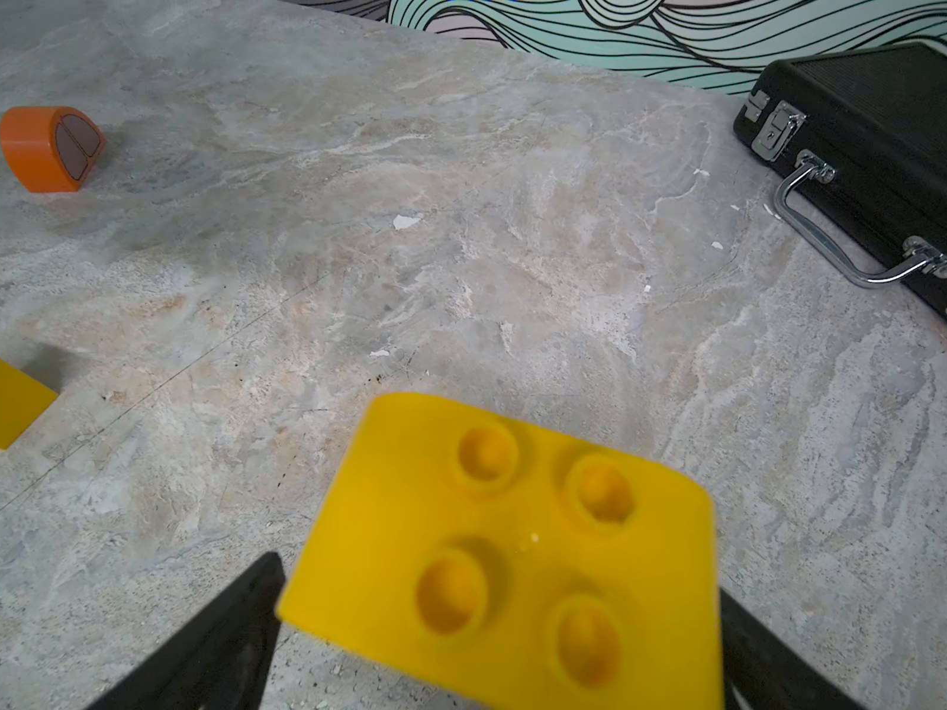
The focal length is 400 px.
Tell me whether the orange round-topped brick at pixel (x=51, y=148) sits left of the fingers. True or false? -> True.
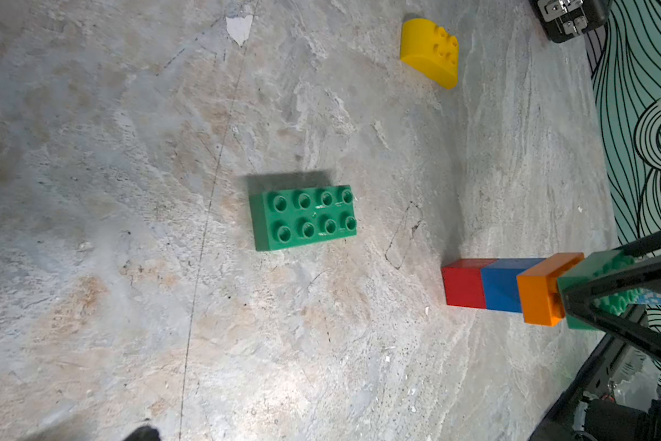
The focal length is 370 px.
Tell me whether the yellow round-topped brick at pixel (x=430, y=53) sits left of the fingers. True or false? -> False.
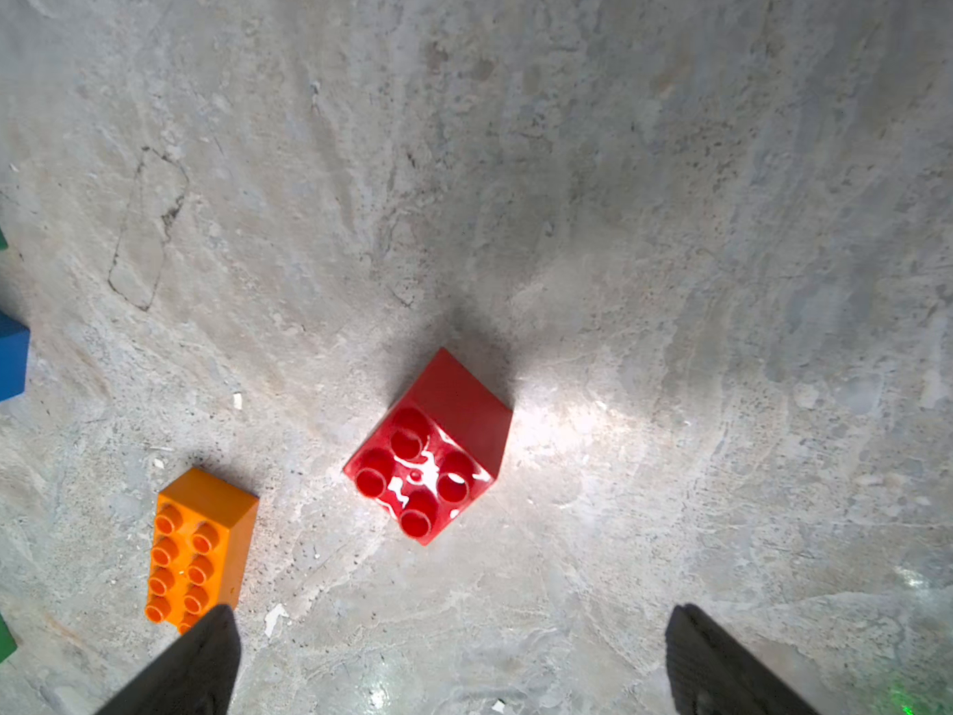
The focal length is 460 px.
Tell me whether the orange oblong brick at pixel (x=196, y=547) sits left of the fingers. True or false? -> True.
